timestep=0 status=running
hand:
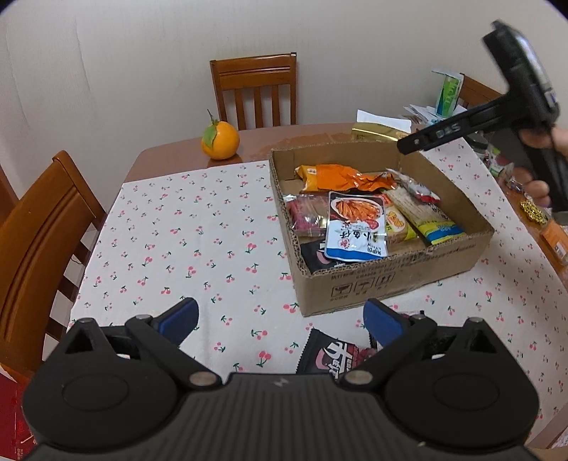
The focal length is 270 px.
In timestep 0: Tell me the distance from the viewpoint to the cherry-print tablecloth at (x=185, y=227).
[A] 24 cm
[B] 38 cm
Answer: [B]
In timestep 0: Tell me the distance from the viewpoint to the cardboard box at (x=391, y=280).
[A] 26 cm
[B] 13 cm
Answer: [A]
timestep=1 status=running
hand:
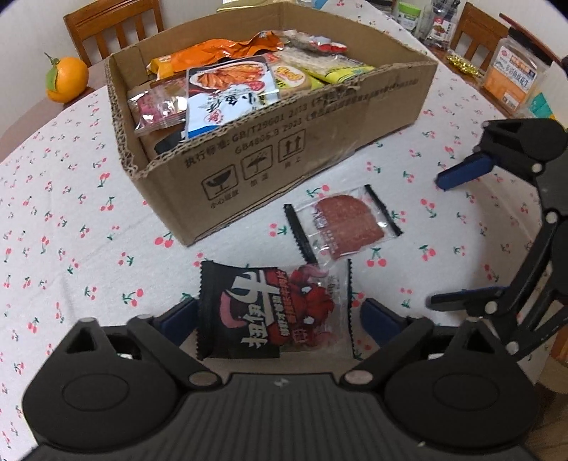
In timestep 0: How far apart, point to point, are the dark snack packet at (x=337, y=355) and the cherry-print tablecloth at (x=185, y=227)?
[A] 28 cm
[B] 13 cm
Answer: [A]
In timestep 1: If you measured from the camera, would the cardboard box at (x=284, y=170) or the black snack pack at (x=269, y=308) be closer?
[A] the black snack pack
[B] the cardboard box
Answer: [A]
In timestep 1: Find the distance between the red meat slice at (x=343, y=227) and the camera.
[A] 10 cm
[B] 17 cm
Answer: [B]
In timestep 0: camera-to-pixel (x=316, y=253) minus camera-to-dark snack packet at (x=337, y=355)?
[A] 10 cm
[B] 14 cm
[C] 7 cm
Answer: [C]
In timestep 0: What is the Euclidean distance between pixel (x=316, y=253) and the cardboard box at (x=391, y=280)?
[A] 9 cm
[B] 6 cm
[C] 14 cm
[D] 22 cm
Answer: [A]
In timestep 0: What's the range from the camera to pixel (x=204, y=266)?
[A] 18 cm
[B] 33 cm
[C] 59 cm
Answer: [B]
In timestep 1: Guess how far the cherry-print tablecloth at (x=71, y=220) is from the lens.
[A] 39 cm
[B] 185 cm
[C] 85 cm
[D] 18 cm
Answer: [D]
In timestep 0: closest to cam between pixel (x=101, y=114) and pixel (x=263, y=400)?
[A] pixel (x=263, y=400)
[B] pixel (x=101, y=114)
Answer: [A]
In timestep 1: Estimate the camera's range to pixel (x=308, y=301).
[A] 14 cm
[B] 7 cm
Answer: [A]
